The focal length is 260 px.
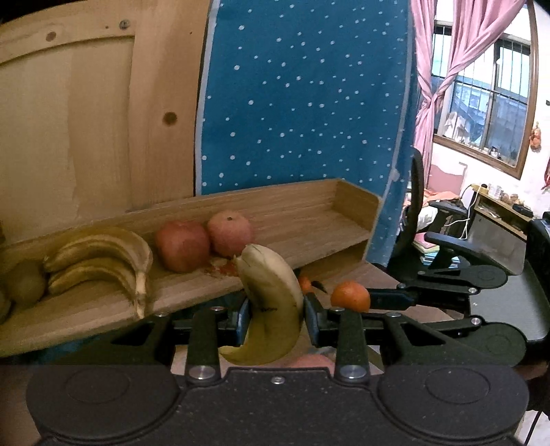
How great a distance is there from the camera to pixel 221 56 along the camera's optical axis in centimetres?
26.6

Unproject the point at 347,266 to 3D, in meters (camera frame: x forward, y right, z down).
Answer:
(0.474, 0.133, 0.056)

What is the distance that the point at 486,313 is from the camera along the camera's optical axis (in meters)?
0.127

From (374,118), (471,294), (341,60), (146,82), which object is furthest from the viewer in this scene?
(374,118)

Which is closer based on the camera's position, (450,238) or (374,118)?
(374,118)

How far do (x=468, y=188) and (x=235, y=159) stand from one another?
6.561 feet

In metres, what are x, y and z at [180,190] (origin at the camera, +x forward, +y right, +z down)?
(0.329, -0.131, -0.062)

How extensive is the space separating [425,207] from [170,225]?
63.95 inches

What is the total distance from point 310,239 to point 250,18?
350 millimetres

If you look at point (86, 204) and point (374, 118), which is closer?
point (86, 204)

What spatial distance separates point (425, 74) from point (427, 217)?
5.199ft

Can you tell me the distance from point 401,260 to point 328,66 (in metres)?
0.949

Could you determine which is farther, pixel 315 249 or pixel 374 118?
pixel 374 118

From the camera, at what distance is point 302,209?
471 millimetres

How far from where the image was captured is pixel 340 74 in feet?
1.204

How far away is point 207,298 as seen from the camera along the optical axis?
0.943ft

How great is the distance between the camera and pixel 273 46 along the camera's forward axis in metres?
0.287

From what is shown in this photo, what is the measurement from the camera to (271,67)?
12.02 inches

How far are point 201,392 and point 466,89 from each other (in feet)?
8.900

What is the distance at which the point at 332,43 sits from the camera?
32.3cm

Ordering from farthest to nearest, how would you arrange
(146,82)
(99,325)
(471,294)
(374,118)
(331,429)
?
(374,118), (146,82), (99,325), (471,294), (331,429)

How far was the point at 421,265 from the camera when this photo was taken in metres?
1.056

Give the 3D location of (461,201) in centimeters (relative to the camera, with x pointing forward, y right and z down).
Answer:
(169.7, 150.4, -28.5)
